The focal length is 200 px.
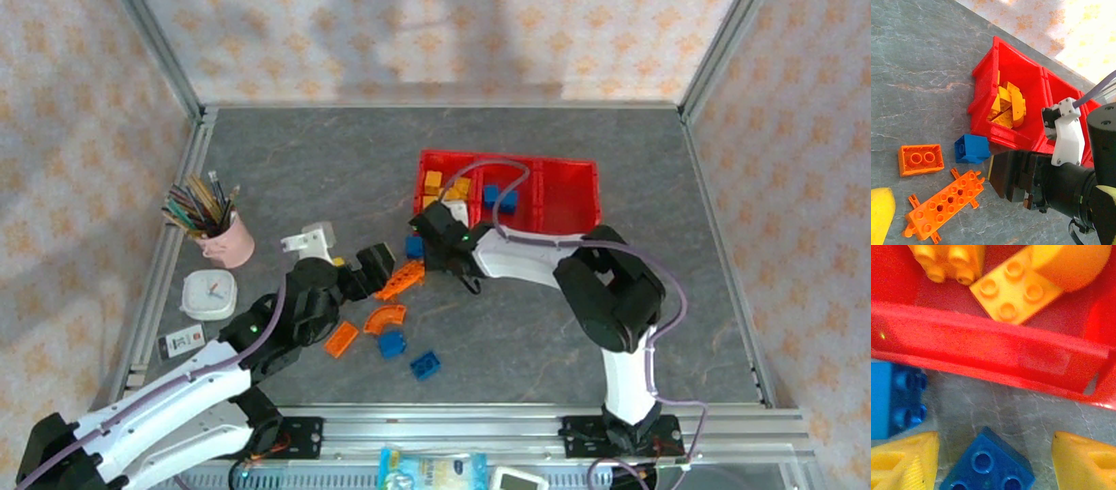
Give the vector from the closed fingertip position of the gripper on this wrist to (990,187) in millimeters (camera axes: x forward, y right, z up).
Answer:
(205, -4, -61)

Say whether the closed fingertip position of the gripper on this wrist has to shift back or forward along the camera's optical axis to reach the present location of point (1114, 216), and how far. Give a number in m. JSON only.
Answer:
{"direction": "back", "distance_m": 0.019}

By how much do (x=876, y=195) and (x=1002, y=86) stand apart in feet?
1.191

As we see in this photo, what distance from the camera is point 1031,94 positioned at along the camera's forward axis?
0.396 m

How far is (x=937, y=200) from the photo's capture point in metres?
0.228

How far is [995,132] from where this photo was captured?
30.8 centimetres

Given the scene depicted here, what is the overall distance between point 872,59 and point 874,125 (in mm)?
106

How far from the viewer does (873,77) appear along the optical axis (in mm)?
270

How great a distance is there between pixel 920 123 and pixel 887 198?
7.86 inches

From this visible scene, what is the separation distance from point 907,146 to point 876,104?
3.01 inches

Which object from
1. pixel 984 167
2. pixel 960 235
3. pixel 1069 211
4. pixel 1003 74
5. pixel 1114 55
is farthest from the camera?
pixel 1114 55

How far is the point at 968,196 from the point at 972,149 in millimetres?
61

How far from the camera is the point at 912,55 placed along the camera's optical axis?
328 mm

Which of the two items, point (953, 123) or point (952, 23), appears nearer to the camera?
point (953, 123)

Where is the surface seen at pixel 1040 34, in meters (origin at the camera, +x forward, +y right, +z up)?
(0.620, 0.144, 0.270)

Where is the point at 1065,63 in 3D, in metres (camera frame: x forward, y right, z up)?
(0.725, 0.259, 0.212)

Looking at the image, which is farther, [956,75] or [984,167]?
[956,75]

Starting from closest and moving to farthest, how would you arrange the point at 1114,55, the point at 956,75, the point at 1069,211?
the point at 1069,211, the point at 956,75, the point at 1114,55

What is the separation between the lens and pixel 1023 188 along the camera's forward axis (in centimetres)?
21.9

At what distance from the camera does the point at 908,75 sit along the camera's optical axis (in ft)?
1.005

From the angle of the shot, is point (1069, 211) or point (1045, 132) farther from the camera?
point (1045, 132)

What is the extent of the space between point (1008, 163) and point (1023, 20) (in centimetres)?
48.5

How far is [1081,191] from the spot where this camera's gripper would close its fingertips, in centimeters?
12.6

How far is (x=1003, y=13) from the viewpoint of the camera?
0.554 m

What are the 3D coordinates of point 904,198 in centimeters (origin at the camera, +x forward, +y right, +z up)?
(22.4, -10.2, -8.6)

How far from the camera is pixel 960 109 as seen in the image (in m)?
0.335

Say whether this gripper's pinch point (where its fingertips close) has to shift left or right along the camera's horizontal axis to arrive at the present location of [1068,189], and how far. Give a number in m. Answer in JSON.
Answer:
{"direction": "right", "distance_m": 0.074}
